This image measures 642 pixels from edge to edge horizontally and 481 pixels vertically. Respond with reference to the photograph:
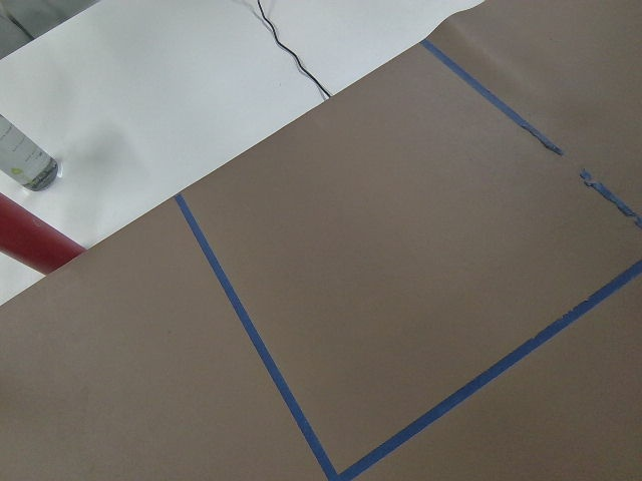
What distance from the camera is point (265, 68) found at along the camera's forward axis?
0.84 metres

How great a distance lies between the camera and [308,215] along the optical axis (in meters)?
0.57

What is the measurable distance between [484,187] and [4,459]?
2.019ft

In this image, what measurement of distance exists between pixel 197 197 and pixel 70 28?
699 millimetres

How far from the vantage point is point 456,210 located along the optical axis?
532mm

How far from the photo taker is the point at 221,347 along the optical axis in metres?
0.52

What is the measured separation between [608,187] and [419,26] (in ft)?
1.52

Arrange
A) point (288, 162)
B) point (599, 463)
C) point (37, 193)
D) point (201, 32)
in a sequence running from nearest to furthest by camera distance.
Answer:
point (599, 463) < point (288, 162) < point (37, 193) < point (201, 32)

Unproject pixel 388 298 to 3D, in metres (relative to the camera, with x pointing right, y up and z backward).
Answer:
(0.072, -0.059, -0.503)

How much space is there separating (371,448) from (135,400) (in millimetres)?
260

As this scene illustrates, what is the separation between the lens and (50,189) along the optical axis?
32.34 inches

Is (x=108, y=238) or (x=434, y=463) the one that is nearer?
(x=434, y=463)

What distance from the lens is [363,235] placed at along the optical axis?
54.2 cm

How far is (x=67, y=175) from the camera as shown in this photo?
828mm

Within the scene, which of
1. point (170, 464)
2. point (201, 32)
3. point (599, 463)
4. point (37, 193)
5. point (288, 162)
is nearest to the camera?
point (599, 463)

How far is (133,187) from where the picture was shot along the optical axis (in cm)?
78.6

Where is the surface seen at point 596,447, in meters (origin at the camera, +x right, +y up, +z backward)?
(0.240, -0.179, -0.406)

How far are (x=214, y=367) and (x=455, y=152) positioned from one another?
1.233 feet

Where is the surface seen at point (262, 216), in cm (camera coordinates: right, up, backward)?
(-7.4, 3.3, -58.1)

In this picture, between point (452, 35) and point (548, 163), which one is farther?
point (452, 35)

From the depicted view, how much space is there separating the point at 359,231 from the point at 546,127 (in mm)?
255

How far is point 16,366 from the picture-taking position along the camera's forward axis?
556mm

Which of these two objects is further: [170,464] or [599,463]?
[170,464]
